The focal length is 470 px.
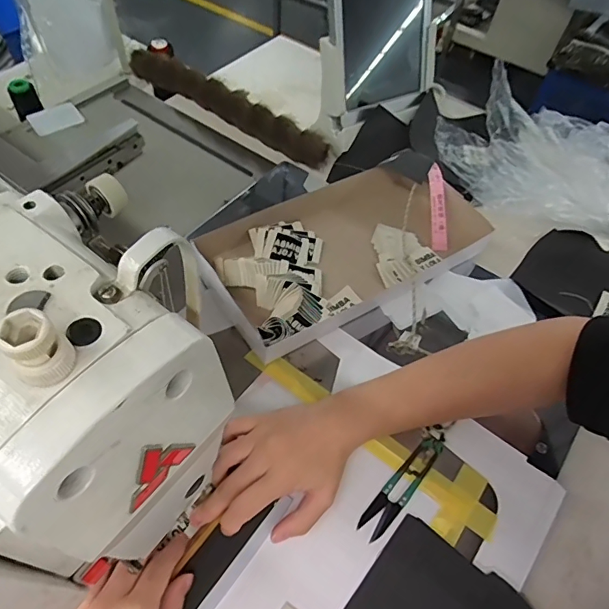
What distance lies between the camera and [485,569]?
14.57 inches

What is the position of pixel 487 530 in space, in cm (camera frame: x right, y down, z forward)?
(15.4, 19.1, 38.9)

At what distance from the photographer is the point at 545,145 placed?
1.976 feet

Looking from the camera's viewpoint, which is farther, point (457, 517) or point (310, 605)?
point (457, 517)

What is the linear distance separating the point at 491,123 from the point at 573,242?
0.20 meters

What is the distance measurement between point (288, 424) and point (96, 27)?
2.669 feet

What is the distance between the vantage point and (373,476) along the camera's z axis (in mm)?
403

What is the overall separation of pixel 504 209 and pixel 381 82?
15.41 inches

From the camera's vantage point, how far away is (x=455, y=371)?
39.0 centimetres

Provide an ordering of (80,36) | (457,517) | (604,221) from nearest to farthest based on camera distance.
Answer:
(457,517)
(604,221)
(80,36)

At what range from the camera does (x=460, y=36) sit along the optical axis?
252.7cm

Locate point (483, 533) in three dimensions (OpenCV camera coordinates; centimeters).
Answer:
(14.9, 19.3, 38.7)

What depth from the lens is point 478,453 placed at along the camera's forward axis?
1.403ft

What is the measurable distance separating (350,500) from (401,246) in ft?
0.96

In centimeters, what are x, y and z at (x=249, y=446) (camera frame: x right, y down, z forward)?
(-4.4, 11.4, 36.4)

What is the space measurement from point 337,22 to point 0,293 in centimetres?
53.2

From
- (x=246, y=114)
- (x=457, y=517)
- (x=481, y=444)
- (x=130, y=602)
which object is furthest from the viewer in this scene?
(x=246, y=114)

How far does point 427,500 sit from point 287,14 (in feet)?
7.77

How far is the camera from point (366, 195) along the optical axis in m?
0.58

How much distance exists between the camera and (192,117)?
0.71 meters

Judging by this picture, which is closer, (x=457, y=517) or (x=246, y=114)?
(x=457, y=517)

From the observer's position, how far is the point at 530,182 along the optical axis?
1.959 ft

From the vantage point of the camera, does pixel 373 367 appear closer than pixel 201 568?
No
